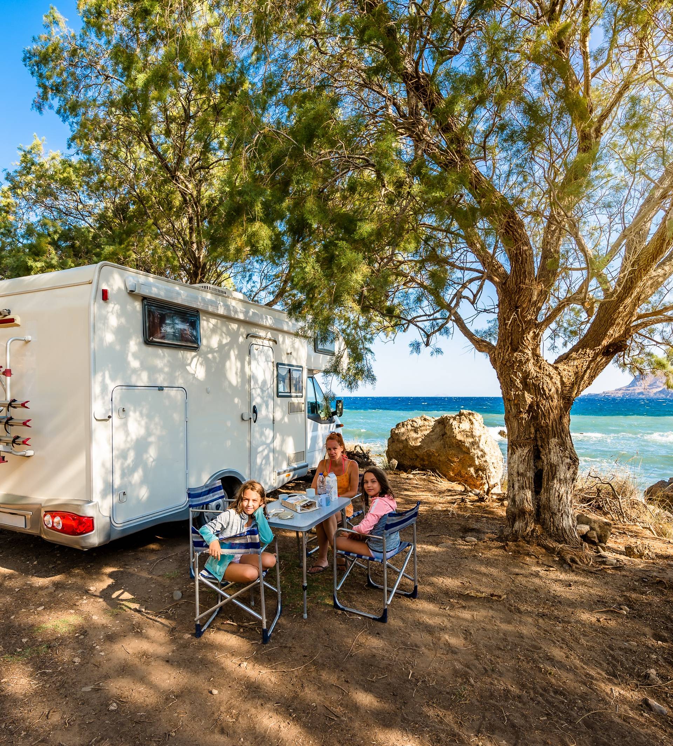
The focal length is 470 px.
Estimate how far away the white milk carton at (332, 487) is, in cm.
426.2
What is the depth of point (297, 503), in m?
4.020
